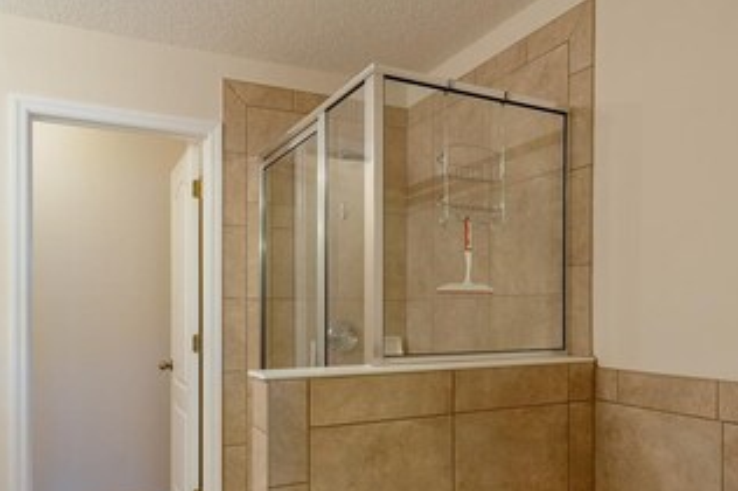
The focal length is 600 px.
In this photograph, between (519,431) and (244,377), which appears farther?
(244,377)

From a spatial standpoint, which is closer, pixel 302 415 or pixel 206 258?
pixel 302 415

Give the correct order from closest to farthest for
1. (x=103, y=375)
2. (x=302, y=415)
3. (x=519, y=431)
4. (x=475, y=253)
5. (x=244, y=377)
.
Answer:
(x=302, y=415) → (x=519, y=431) → (x=475, y=253) → (x=244, y=377) → (x=103, y=375)

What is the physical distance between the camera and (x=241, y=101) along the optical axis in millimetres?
2880

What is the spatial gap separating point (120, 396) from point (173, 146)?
151 cm

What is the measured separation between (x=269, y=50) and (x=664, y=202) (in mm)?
1810

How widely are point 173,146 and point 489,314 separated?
2438 millimetres

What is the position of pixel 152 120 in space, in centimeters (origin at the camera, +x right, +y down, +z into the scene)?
(-91, -50, 269)

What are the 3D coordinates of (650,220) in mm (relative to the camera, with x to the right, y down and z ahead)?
(833, -59, 1806)

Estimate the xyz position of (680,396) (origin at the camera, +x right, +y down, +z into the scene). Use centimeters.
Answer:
(88, 43, 163)

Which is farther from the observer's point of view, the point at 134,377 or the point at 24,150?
the point at 134,377

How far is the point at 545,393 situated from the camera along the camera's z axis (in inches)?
71.4

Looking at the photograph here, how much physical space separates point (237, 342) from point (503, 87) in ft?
5.09

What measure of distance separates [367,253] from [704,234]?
95 cm

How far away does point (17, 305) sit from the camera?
7.74 ft

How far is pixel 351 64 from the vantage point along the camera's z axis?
3005 millimetres

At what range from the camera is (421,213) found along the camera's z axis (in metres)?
2.08

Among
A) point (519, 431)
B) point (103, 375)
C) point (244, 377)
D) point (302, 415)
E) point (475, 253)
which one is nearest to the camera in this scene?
point (302, 415)

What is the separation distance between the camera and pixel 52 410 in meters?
3.32

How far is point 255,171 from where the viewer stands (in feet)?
9.38

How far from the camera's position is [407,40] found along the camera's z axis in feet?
9.13

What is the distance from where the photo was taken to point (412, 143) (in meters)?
2.04

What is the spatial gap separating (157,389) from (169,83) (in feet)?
5.90
